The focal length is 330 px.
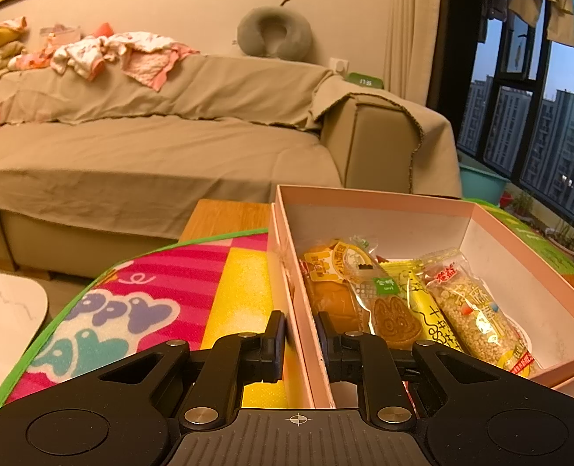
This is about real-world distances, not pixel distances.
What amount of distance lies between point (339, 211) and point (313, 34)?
1384 millimetres

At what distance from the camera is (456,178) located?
722mm

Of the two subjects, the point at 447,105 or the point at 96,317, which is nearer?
the point at 96,317

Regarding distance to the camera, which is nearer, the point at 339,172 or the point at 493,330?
the point at 493,330

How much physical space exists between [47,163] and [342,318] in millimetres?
919

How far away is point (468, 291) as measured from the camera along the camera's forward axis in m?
0.20

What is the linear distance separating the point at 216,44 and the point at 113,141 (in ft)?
2.55

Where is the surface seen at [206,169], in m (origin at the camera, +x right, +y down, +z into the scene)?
(-0.194, -0.153, 0.758)

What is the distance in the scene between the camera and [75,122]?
1151 mm

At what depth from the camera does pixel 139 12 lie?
47.65 inches

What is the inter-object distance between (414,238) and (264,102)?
1.11 m

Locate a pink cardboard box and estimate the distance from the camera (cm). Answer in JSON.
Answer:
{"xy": [441, 204], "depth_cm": 27.0}

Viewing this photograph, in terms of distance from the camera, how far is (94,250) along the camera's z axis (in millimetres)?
824

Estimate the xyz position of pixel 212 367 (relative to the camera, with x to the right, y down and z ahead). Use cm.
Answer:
(-1.8, 3.2, 7.3)

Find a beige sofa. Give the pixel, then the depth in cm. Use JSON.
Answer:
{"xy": [143, 149], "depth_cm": 81.6}

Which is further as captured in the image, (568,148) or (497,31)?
(497,31)

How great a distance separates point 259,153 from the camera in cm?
86.1

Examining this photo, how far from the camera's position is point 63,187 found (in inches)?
28.77

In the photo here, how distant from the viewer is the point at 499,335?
16.5 centimetres
